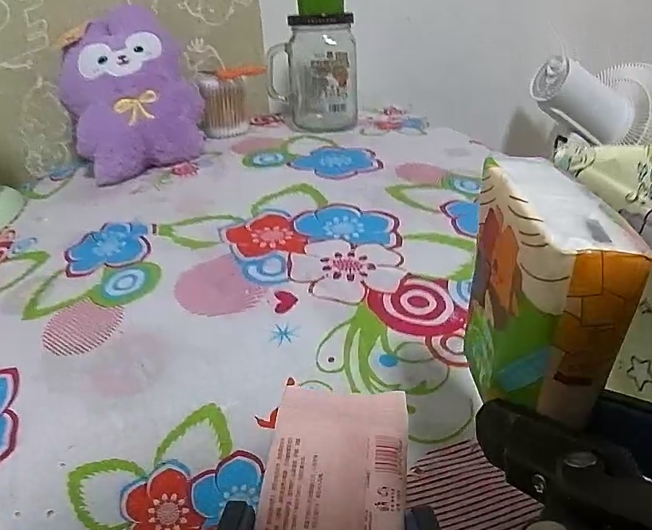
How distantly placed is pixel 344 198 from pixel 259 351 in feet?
0.597

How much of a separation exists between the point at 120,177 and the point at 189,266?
0.217m

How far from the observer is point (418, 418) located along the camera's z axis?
0.194 m

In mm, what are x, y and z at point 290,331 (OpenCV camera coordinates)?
(-18, 33, 246)

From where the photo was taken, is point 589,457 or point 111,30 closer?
point 589,457

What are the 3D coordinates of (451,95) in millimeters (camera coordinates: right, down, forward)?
(201, -288, 762)

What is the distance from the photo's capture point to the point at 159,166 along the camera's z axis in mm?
494

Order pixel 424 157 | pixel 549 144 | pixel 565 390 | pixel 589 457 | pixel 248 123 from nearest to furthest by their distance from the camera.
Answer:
pixel 589 457 → pixel 565 390 → pixel 424 157 → pixel 248 123 → pixel 549 144

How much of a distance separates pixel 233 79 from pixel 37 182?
26.3cm

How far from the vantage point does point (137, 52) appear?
0.464 metres

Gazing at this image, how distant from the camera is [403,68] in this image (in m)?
0.706

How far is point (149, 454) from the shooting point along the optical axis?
182 millimetres

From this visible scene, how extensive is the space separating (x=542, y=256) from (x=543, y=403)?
0.127ft

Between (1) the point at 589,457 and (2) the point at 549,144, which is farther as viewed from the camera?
(2) the point at 549,144

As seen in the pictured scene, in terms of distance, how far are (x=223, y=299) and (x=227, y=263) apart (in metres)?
0.041

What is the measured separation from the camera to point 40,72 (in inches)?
19.47

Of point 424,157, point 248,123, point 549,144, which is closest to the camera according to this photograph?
point 424,157

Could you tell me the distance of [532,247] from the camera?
0.095 metres

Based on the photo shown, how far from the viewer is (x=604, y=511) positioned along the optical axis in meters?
0.062

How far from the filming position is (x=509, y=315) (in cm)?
10.9

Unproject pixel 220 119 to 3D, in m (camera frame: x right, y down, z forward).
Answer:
(-0.120, -0.175, 0.553)

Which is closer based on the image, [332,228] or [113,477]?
[113,477]

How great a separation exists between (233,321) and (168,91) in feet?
1.070
